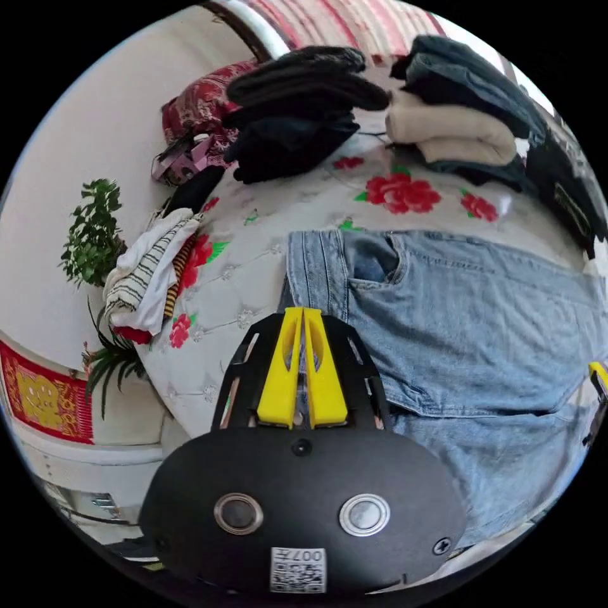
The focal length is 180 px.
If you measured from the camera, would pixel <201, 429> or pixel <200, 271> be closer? pixel <201, 429>
